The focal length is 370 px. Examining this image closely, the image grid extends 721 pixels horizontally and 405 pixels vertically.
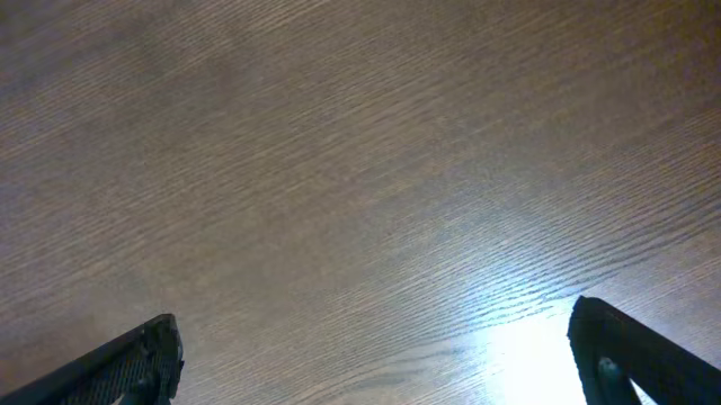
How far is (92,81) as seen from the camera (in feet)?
0.819

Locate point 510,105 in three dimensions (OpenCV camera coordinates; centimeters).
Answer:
(11.1, -7.0, 26.4)

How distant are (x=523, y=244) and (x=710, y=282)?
0.154 metres

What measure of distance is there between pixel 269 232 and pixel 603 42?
279 mm

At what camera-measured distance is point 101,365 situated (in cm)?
6.3

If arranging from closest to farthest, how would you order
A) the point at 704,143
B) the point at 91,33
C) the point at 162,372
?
the point at 162,372 → the point at 91,33 → the point at 704,143

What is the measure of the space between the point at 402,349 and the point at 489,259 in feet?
0.309

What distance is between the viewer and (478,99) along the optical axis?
26.3cm

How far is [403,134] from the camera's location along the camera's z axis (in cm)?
26.2

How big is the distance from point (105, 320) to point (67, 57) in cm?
18.6

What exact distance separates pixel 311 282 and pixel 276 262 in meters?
0.029

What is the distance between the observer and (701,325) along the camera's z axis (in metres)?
0.285

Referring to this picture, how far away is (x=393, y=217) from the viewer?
0.876ft

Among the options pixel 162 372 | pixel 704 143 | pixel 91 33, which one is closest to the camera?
pixel 162 372

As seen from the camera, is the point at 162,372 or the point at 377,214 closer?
the point at 162,372

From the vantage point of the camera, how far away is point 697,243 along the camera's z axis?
0.916ft

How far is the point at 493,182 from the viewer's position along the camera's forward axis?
26.8 centimetres

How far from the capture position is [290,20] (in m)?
0.252

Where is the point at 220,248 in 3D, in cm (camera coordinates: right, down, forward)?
(-9.9, 3.4, 26.3)

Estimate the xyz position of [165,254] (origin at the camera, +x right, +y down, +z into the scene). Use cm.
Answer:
(-13.8, 3.9, 26.2)

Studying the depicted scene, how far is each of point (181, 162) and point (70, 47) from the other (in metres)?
0.106

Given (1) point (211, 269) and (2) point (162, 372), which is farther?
(1) point (211, 269)
